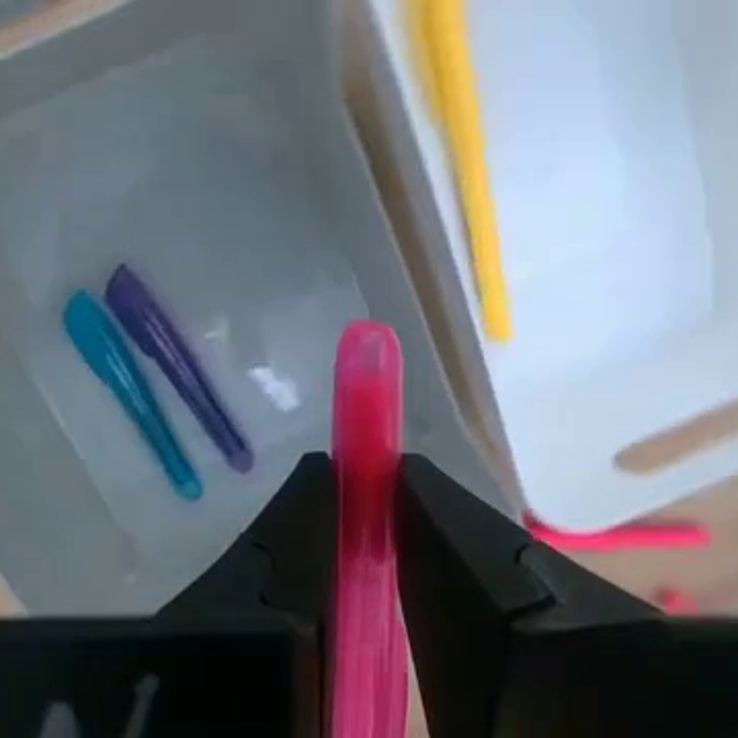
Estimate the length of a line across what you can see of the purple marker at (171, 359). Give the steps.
Actual size: about 9.0 cm
Edges: (112, 275), (249, 470)
Size in pixels = sqrt((249 - 112)^2 + (470 - 275)^2) = 238 px
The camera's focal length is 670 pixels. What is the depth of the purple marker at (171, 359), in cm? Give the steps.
Distance from the camera = focal length * actual size / size in pixels = 670 * 9.0 / 238 = 25.3 cm
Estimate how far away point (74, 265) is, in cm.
23.1
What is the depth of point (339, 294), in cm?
24.8
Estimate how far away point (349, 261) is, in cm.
24.5
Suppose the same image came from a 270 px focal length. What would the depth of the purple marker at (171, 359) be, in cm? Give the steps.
Distance from the camera = focal length * actual size / size in pixels = 270 * 9.0 / 238 = 10.2 cm
